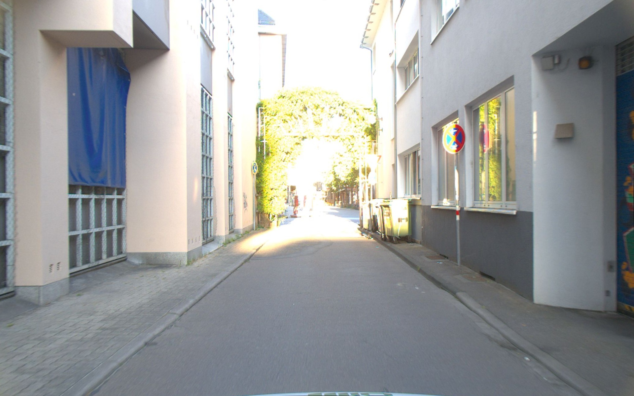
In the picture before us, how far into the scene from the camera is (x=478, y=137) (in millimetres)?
10947

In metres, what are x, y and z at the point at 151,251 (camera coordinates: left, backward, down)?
(3.76, -11.72, 1.18)

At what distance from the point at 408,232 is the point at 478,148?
249 inches

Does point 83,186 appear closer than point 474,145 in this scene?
Yes

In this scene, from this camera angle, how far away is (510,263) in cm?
859

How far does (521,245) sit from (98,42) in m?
6.98

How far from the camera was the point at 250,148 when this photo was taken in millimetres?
24382

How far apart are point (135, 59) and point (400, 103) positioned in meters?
11.1

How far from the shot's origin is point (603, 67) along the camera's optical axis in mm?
7024

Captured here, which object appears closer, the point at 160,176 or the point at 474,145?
the point at 474,145

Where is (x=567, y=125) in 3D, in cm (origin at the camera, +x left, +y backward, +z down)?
(-333, -725, -90)

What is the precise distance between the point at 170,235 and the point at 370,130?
17263mm

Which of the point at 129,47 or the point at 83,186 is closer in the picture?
the point at 129,47

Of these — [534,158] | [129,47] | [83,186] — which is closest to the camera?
[534,158]

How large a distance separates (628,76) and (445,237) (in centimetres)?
666

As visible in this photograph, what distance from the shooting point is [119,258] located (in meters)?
11.1

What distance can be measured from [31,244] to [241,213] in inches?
566

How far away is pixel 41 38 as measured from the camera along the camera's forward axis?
737 cm

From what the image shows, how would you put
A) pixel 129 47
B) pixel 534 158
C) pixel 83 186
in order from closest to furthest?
pixel 534 158 → pixel 129 47 → pixel 83 186

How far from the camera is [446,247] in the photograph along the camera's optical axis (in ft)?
42.6

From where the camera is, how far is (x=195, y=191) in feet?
40.8

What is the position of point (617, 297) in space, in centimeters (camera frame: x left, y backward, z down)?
(-389, -702, 129)

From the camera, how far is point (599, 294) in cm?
707
